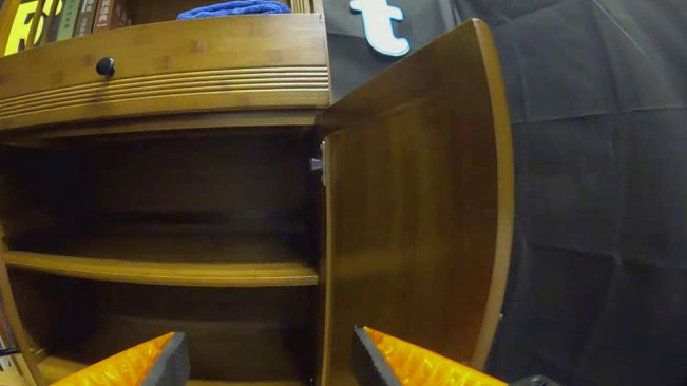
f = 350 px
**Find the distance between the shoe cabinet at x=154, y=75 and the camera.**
34.1cm

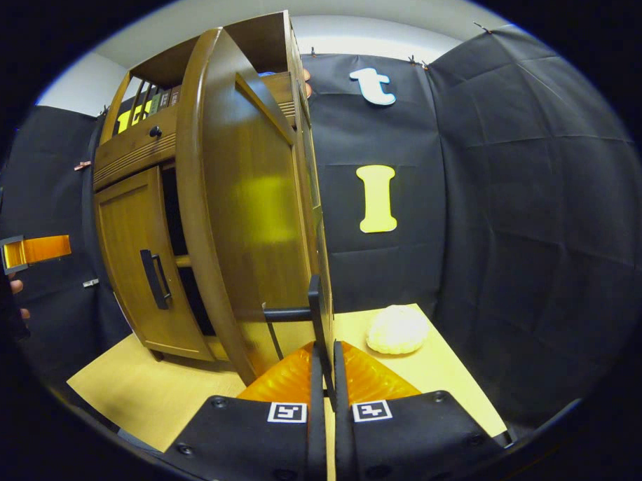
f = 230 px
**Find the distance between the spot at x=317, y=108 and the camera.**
82.2cm

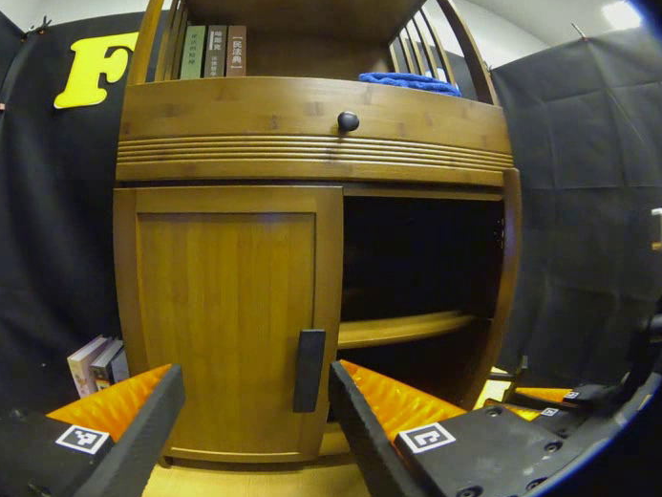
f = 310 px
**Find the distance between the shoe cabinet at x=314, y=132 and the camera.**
35.0cm

